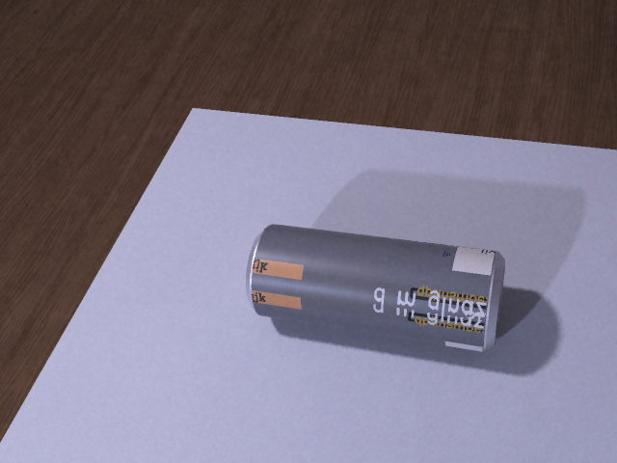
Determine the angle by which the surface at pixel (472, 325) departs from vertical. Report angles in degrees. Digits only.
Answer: 27
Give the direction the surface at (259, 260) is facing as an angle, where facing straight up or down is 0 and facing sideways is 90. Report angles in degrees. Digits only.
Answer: 24
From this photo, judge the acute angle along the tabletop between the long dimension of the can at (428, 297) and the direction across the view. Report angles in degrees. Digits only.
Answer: 16
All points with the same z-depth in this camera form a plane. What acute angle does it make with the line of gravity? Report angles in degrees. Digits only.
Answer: 50
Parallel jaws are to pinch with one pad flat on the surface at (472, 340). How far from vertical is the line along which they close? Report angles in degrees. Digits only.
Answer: 84
